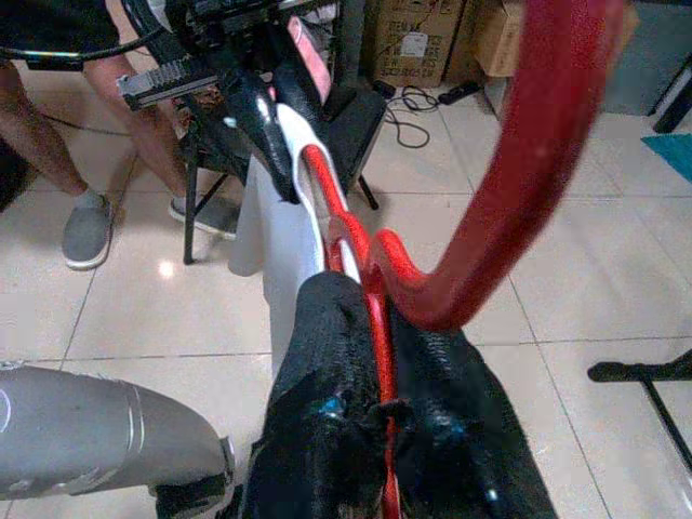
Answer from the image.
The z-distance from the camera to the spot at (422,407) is 6 cm.
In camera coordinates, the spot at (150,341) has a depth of 101 cm.
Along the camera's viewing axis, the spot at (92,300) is 106 cm out.
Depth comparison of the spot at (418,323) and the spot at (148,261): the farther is the spot at (148,261).
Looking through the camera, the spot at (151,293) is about 108 cm away.
